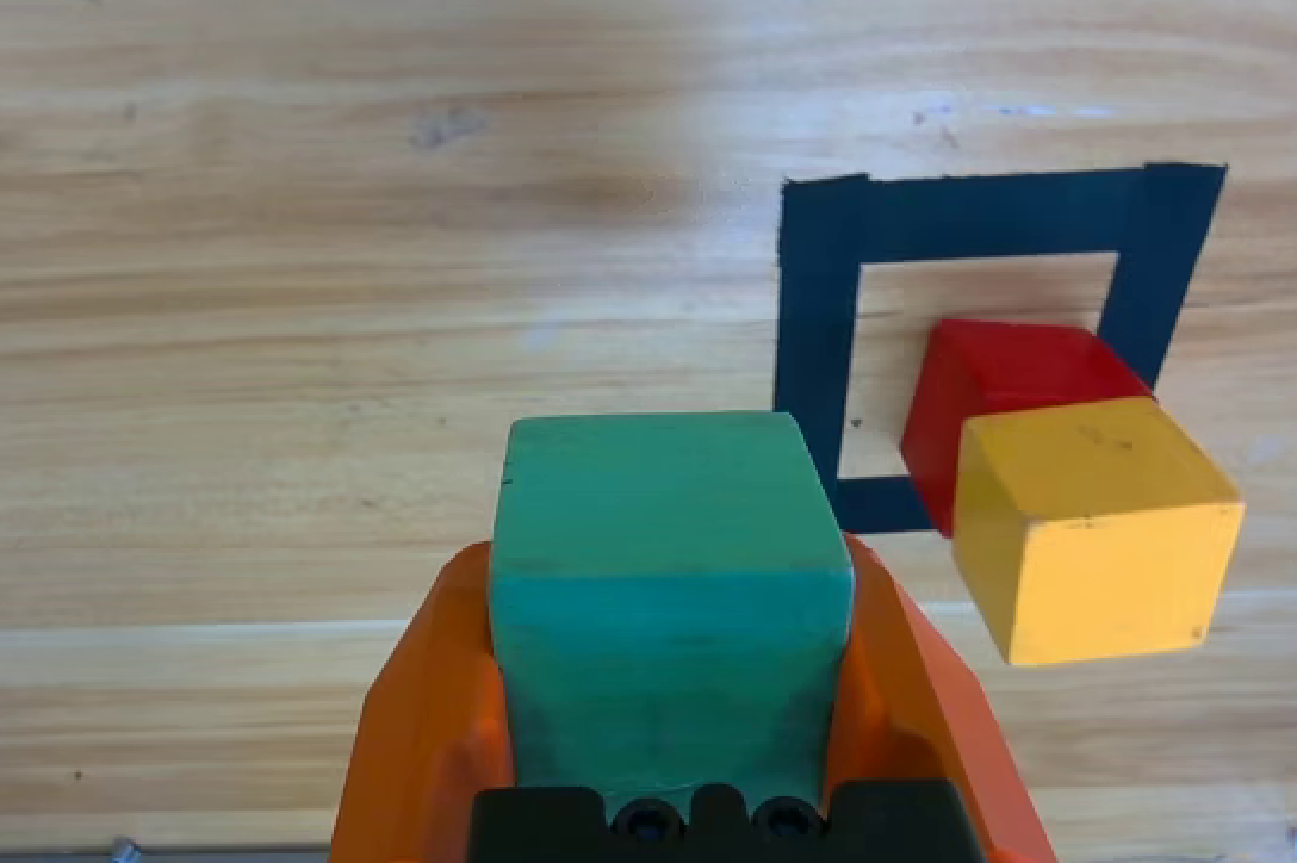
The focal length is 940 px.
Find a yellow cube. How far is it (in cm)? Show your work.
Location: (1093, 516)
Opposite edges: (954, 544), (1241, 515)
Apparent size = √((1241 - 954)² + (544 - 515)²) = 288 px
True size ≈ 5.6 cm
Depth = focal length · true size / apparent size = 940 · 5.6 / 288 = 18.3 cm
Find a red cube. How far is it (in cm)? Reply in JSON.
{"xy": [983, 368], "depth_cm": 21.6}
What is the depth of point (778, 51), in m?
0.20
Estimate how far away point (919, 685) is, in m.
0.10
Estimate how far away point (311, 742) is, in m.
0.33
